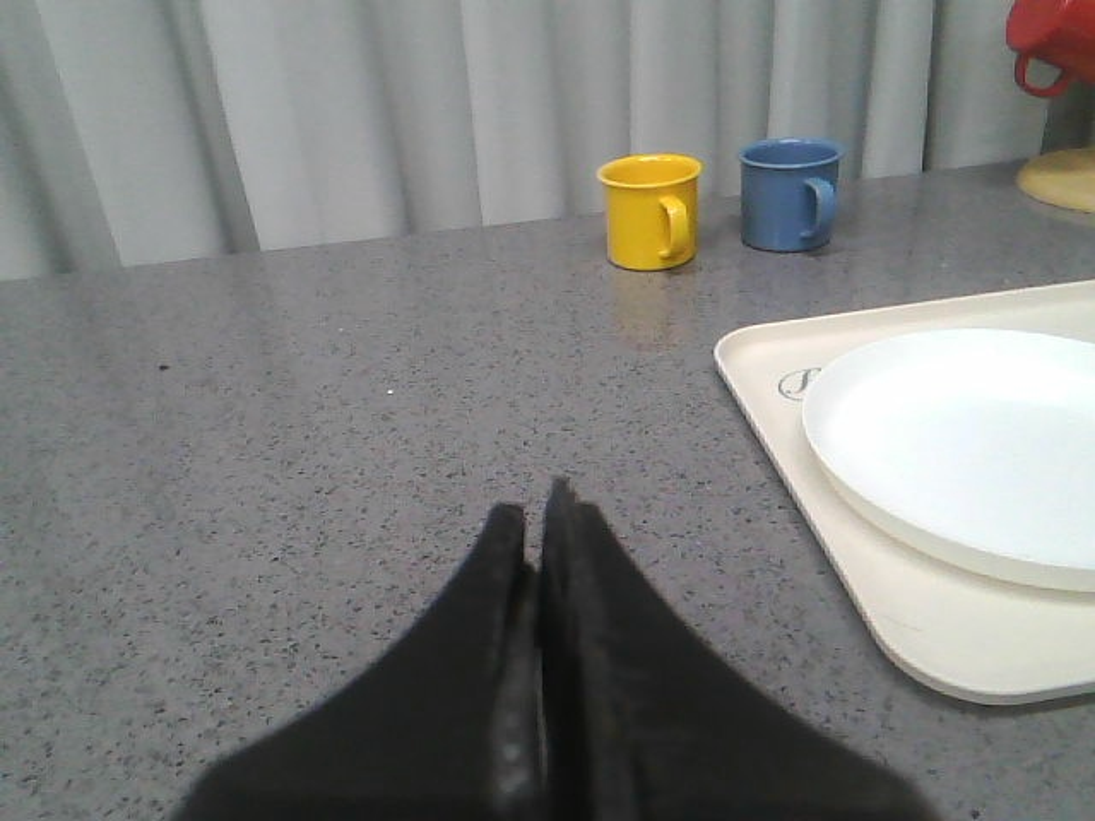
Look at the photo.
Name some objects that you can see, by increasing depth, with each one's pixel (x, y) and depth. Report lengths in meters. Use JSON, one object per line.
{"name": "beige tray", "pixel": [960, 633], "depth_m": 0.303}
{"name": "white plate", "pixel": [974, 448], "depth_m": 0.393}
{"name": "yellow mug", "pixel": [651, 199], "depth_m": 0.594}
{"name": "blue mug", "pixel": [789, 185], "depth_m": 0.605}

